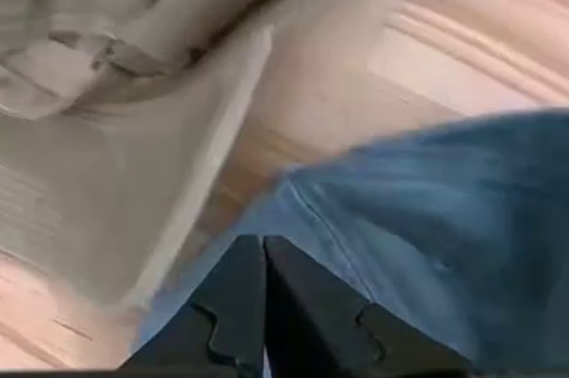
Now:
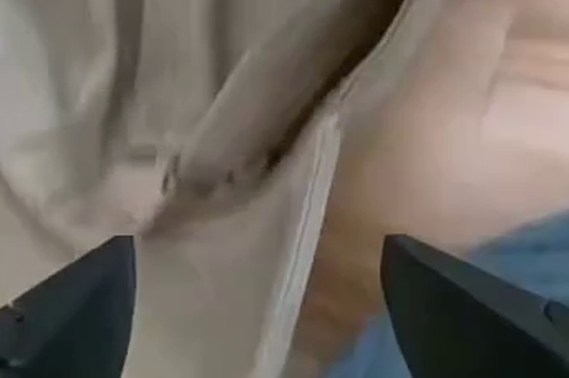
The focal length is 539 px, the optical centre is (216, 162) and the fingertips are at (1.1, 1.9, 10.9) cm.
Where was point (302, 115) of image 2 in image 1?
[229, 25]
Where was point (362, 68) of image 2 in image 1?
out of view
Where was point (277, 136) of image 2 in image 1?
[204, 39]
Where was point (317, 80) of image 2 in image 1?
out of view
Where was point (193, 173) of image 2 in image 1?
[130, 57]
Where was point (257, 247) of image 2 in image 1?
[178, 127]
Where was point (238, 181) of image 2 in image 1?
[165, 69]
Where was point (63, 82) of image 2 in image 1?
out of view
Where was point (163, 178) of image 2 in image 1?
[92, 58]
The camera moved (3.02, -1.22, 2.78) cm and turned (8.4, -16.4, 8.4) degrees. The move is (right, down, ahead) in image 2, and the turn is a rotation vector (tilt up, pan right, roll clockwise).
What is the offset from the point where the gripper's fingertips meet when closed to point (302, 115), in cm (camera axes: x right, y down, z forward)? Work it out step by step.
In image 1: (229, 25)
Lens distortion: small
With the camera's turn undone = (229, 25) rotated by (-8.4, 16.4, -8.4) degrees = (371, 91)
Shift in x = 371 − 302 = 69 px
Pixels from centre = 371 − 216 = 155 px
Depth = (focal length × move right − pixels from centre × move ahead) ÷ shift = (539 × 3.02 − 155 × 2.78) ÷ 69 = (1627.78 − 430.9) ÷ 69 = 1196.88 ÷ 69 = 17.3 cm
Right of the camera = (x − centre x) × depth ÷ focal length = (302 − 216) × 17.3 ÷ 539 = 2.8 cm
Down from the camera = (y − centre y) × depth ÷ focal length = (115 − 162) × 17.3 ÷ 539 = -1.5 cm
From the fingertips = (right, down, depth) − fingertips = (2.8, -1.5, 17.3) − (1.1, 1.9, 10.9) = (1.7, -3.4, 6.4) cm
Would closing now pinch that exact spot? no
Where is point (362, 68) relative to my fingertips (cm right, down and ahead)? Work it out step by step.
In image 1: out of view, so can't triangulate
Estimated depth ≈ 14.8 cm
Right of the camera = (x − centre x) × depth ÷ focal length = (362 − 216) × 14.8 ÷ 539 = 4.0 cm
Down from the camera = (y − centre y) × depth ÷ focal length = (68 − 162) × 14.8 ÷ 539 = -2.6 cm
From the fingertips = (right, down, depth) − fingertips = (4.0, -2.6, 14.8) − (1.1, 1.9, 10.9) = (2.9, -4.5, 3.9) cm
Would closing now pinch that exact spot? no
